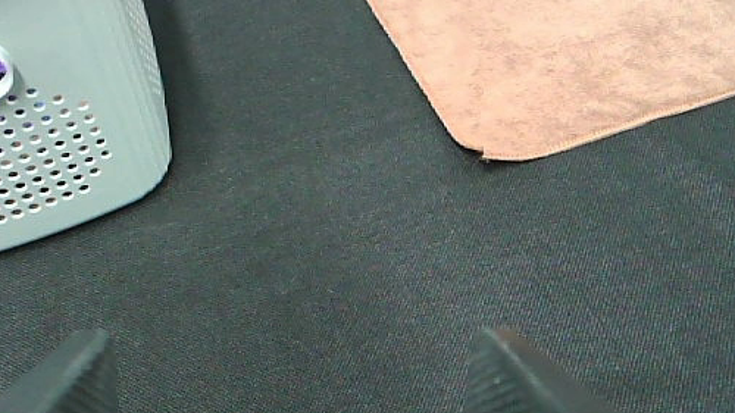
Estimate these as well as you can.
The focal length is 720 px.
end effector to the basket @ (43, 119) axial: 273 millimetres
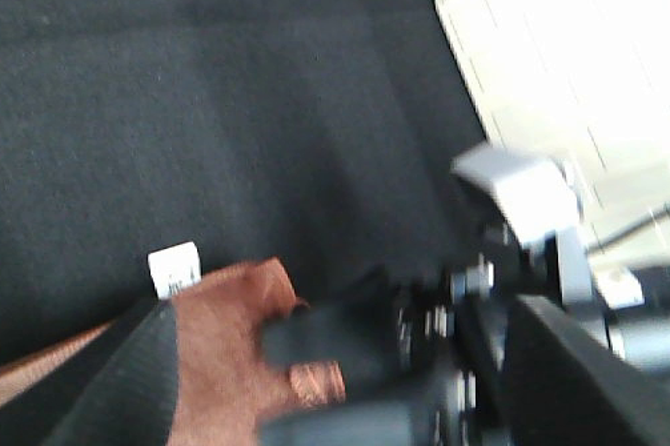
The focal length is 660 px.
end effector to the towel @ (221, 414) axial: 167 millimetres
